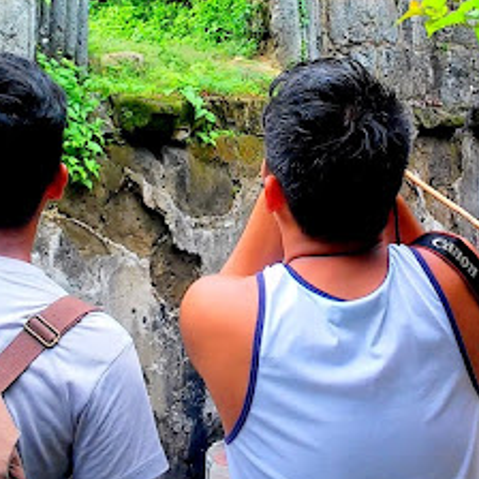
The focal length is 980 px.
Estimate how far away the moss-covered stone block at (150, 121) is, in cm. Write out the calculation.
Edge pixels: (112, 114), (192, 115)
Actual span ≈ 35.1 cm
Apparent span = √((192 − 112)² + (115 − 114)²) = 80 px
Depth = focal length × actual span / apparent span = 980 × 35.1 / 80 = 430.0 cm
